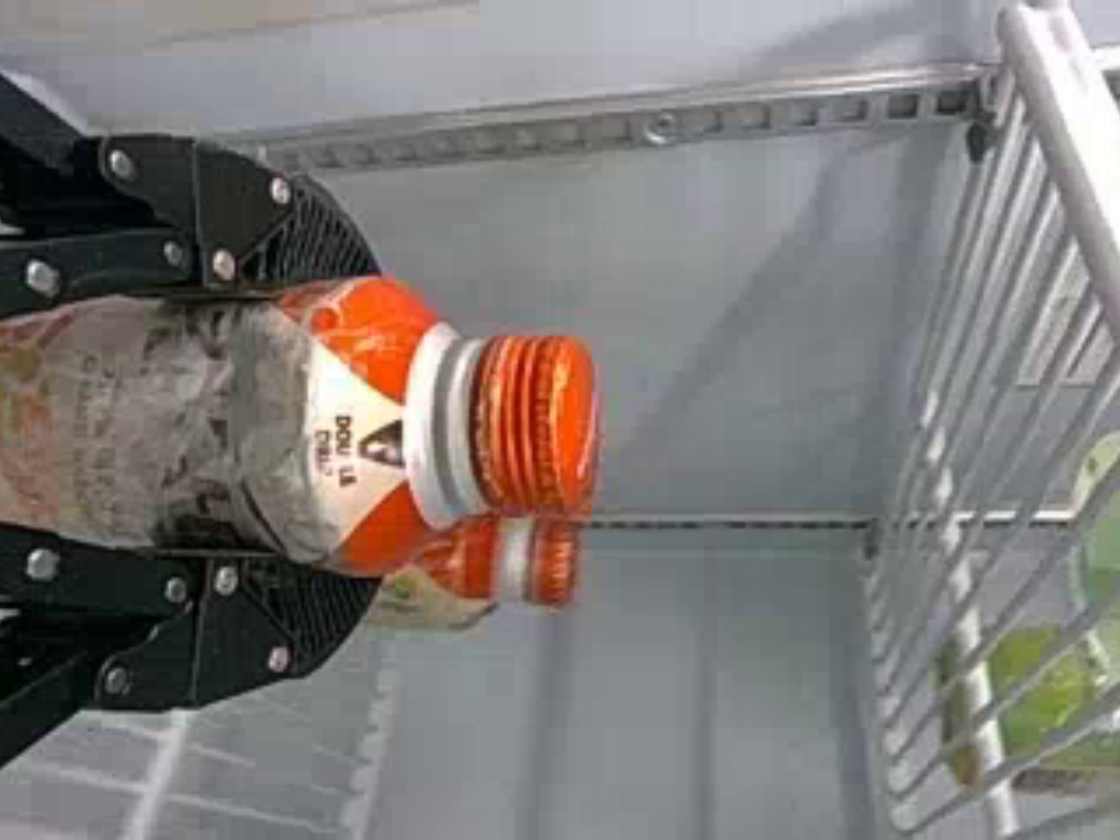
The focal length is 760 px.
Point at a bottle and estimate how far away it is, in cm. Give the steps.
Pixel: (292, 425)
Opposite edges: (290, 292), (290, 558)
Apparent size = 558 − 292 = 266 px
Real size ≈ 5.0 cm
Depth = focal length × real size ÷ apparent size = 760 × 5.0 ÷ 266 = 14.3 cm
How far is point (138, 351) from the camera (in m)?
0.144
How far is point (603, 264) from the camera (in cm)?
28.7
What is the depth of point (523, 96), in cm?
23.2
